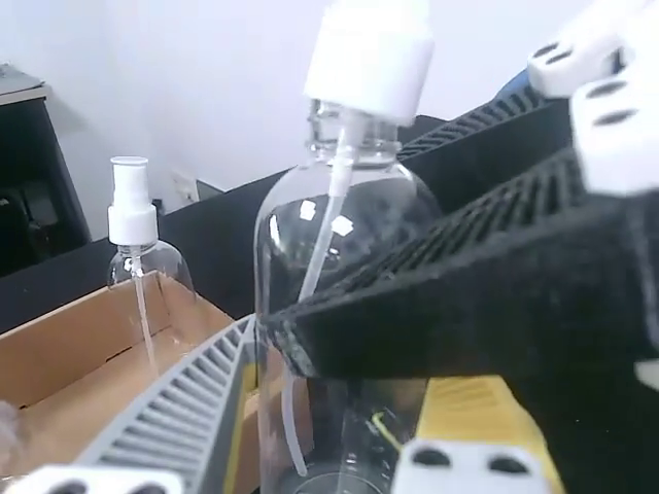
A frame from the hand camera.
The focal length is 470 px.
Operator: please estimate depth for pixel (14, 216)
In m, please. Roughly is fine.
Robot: 1.48 m
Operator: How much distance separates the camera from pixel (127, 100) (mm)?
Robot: 1360 mm
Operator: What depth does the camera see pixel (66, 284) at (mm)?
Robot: 427 mm
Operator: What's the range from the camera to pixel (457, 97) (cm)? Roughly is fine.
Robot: 74 cm
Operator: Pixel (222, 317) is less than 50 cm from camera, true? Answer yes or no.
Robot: Yes
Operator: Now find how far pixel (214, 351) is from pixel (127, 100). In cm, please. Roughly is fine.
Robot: 142 cm
